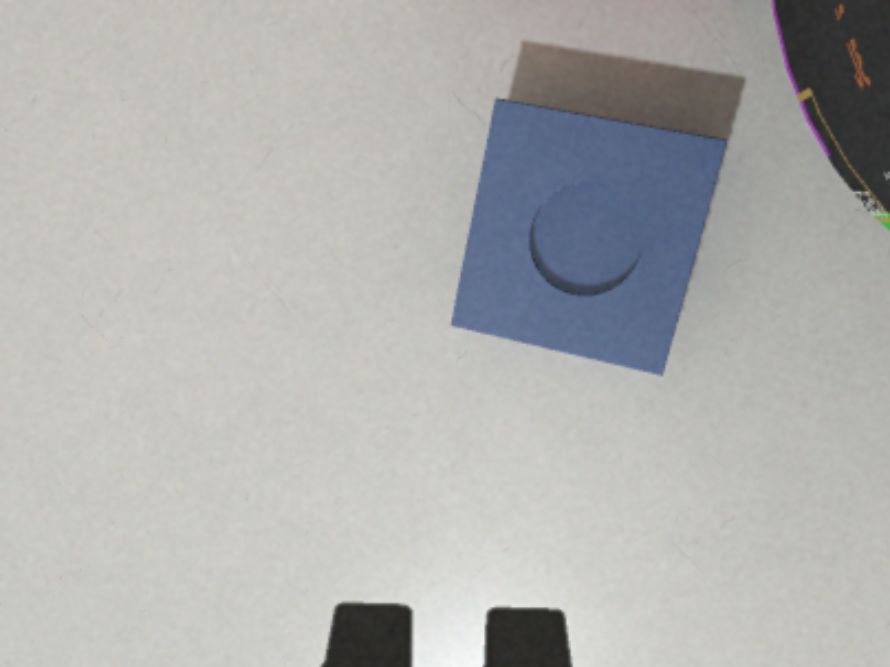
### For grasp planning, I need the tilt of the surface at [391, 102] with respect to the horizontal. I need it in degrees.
0 deg

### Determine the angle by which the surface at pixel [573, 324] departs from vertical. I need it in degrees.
90 deg

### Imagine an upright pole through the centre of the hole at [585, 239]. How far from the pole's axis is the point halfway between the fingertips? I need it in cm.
4.1 centimeters

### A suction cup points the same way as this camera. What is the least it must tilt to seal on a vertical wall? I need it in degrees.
74 deg

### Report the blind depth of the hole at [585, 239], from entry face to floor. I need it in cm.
0.3 centimeters

